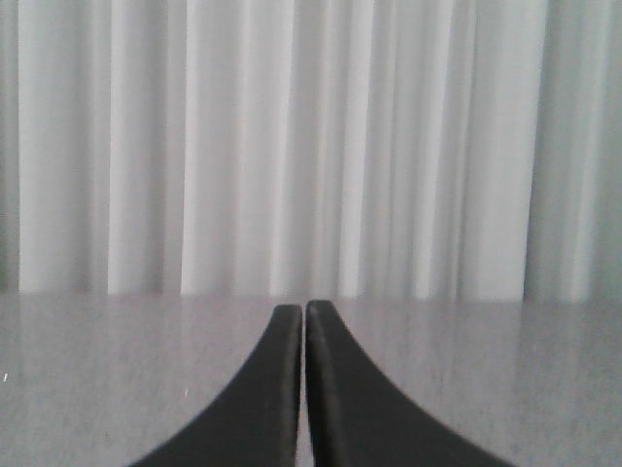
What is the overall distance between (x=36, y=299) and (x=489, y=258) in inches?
28.62

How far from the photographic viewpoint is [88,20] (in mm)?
779

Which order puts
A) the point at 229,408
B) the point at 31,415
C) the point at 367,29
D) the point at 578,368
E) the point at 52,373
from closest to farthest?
the point at 229,408 < the point at 31,415 < the point at 52,373 < the point at 578,368 < the point at 367,29

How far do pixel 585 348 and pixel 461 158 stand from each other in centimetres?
34.3

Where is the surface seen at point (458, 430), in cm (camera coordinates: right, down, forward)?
(13.6, 18.4, 41.7)

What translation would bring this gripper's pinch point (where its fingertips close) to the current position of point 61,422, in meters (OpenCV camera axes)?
(-0.198, 0.143, 0.287)

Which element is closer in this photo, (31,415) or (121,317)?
(31,415)

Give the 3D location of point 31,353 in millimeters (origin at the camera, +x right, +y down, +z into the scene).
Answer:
(-297, 154, 543)

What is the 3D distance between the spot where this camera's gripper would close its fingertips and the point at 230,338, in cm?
50.4

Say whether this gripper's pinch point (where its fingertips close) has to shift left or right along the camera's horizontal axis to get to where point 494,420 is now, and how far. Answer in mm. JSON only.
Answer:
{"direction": "right", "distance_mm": 172}

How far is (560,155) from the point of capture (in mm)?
812

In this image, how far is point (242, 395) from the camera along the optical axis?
78 mm

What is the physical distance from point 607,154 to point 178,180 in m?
0.719

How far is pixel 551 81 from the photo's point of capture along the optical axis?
0.799 meters

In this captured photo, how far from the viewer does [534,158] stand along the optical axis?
780 millimetres

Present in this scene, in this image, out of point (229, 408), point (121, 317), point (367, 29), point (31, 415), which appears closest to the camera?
point (229, 408)

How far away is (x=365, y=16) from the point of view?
2.464 feet

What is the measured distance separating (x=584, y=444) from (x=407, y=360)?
0.630 ft

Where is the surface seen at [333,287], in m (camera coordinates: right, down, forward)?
(0.059, 0.124, 0.823)

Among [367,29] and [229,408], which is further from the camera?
[367,29]

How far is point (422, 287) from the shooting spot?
809 mm

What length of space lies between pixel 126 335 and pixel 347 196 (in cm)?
39.4

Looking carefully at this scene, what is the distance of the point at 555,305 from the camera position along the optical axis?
802 mm

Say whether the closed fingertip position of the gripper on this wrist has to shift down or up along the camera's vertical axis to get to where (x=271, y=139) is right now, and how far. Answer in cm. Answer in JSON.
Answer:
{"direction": "up", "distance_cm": 15.2}

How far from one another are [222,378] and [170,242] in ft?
1.241

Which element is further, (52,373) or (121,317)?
(121,317)

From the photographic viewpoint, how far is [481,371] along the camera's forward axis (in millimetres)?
535
